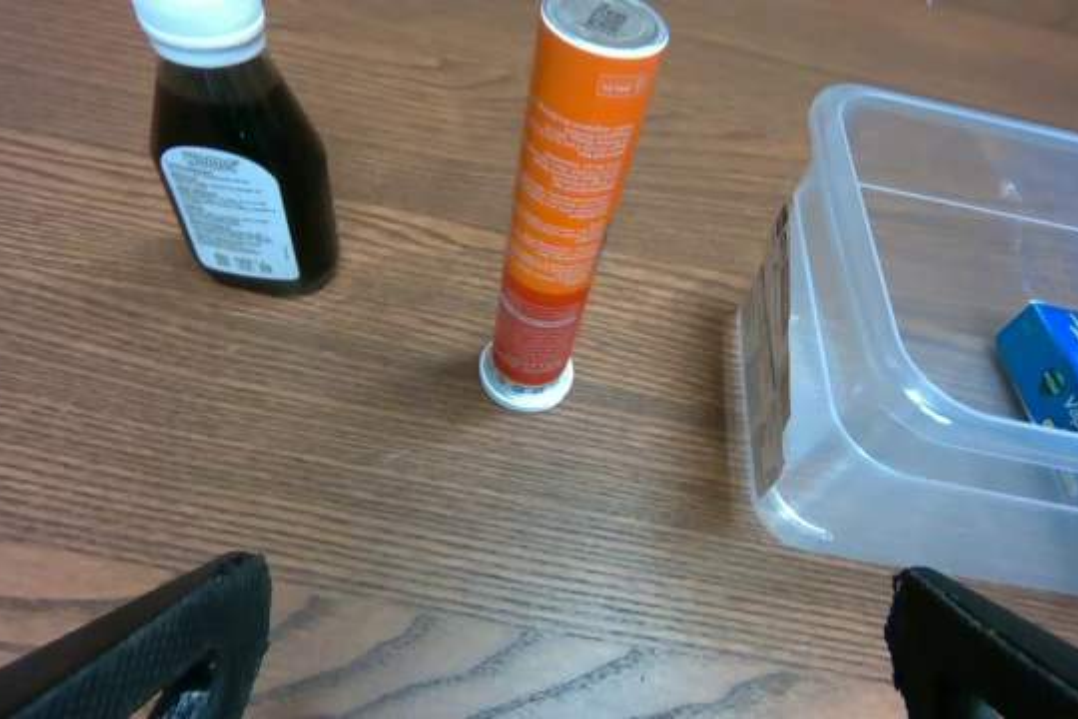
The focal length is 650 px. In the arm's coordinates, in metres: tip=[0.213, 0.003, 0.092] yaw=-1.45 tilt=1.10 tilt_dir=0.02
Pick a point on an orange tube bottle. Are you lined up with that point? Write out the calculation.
Orange tube bottle: at (603, 38)
Spot straight below the gripper: (499, 703)
Gap right in the image: about 0.000 m
Gap up in the image: about 0.099 m
Image right, in the arm's axes = (cos(yaw), sin(yaw)) = (cos(-1.45), sin(-1.45)) = (0.121, -0.993)
Image up, in the arm's axes = (-sin(yaw), cos(yaw)) = (0.993, 0.121)
Move = gap right * image right + gap up * image up = 0.000 * (0.121, -0.993) + 0.099 * (0.993, 0.121) = (0.098, 0.012) m
Target = tip + move = (0.213, 0.003) + (0.098, 0.012) = (0.311, 0.015) m
Distance to move = sqrt(0.098^2 + 0.012^2) = 0.099 m
Lined up (within 0.02 m)? 0.099 >= 0.02, so no
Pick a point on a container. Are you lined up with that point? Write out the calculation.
Container: at (971, 212)
Spot straight below the gripper: (499, 703)
Gap right in the image: about 0.155 m
Gap up in the image: about 0.155 m
Image right, in the arm's axes = (cos(yaw), sin(yaw)) = (cos(-1.45), sin(-1.45)) = (0.121, -0.993)
Image up, in the arm's axes = (-sin(yaw), cos(yaw)) = (0.993, 0.121)
Move = gap right * image right + gap up * image up = 0.155 * (0.121, -0.993) + 0.155 * (0.993, 0.121) = (0.173, -0.135) m
Target = tip + move = (0.213, 0.003) + (0.173, -0.135) = (0.386, -0.132) m
Distance to move = sqrt(0.173^2 + (-0.135)^2) = 0.219 m
Lined up (within 0.02 m)? 0.219 >= 0.02, so no
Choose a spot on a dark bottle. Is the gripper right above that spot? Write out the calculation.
Dark bottle: at (236, 146)
Spot straight below the gripper: (499, 703)
Gap right in the image: about -0.094 m
Gap up in the image: about 0.131 m
Image right, in the arm's axes = (cos(yaw), sin(yaw)) = (cos(-1.45), sin(-1.45)) = (0.121, -0.993)
Image up, in the arm's axes = (-sin(yaw), cos(yaw)) = (0.993, 0.121)
Move = gap right * image right + gap up * image up = -0.094 * (0.121, -0.993) + 0.131 * (0.993, 0.121) = (0.119, 0.109) m
Target = tip + move = (0.213, 0.003) + (0.119, 0.109) = (0.332, 0.112) m
Distance to move = sqrt(0.119^2 + 0.109^2) = 0.161 m
Lined up (within 0.02 m)? 0.161 >= 0.02, so no
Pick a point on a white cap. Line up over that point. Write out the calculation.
White cap: at (204, 32)
Spot straight below the gripper: (499, 703)
Gap right in the image: about -0.095 m
Gap up in the image: about 0.134 m
Image right, in the arm's axes = (cos(yaw), sin(yaw)) = (cos(-1.45), sin(-1.45)) = (0.121, -0.993)
Image up, in the arm's axes = (-sin(yaw), cos(yaw)) = (0.993, 0.121)
Move = gap right * image right + gap up * image up = -0.095 * (0.121, -0.993) + 0.134 * (0.993, 0.121) = (0.122, 0.111) m
Target = tip + move = (0.213, 0.003) + (0.122, 0.111) = (0.335, 0.114) m
Distance to move = sqrt(0.122^2 + 0.111^2) = 0.165 m
Already lined up (within 0.02 m)? 0.165 >= 0.02, so no
